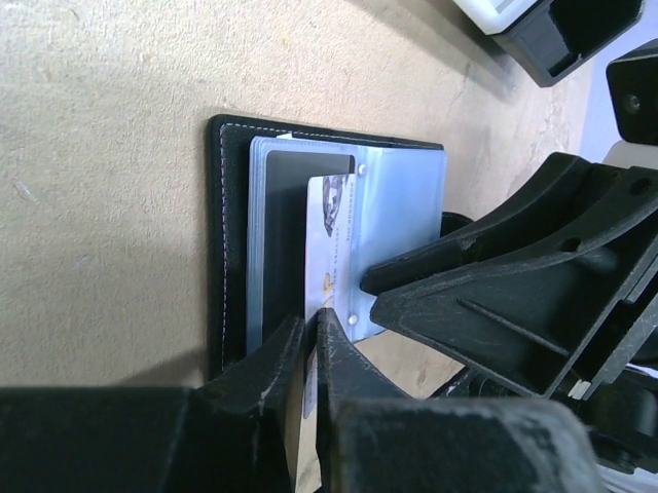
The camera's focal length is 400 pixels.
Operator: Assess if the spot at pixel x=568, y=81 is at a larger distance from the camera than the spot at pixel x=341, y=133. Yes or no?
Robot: Yes
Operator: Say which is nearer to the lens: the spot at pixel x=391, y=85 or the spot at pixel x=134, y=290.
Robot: spot at pixel x=134, y=290
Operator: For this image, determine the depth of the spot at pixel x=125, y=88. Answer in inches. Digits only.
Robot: 4
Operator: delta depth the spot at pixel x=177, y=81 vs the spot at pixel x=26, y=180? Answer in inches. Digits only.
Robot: 1
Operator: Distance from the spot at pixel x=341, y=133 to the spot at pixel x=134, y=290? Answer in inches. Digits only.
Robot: 4
